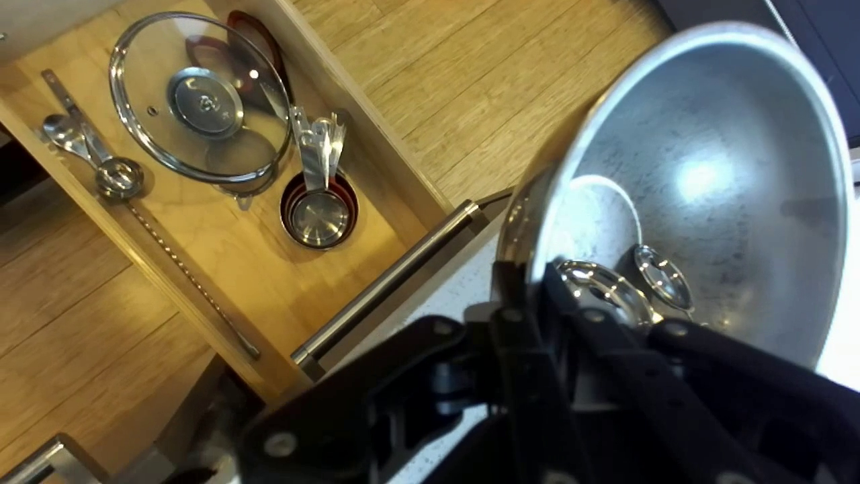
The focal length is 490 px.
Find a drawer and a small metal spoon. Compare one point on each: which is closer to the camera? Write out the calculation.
Drawer: pixel (279, 286), depth: about 54.2 cm
Small metal spoon: pixel (117, 170), depth: about 48.2 cm
Compare the depths: 48.2 < 54.2
Closer to the camera: small metal spoon
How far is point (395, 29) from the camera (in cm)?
124.8
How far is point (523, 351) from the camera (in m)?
0.104
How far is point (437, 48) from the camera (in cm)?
128.5
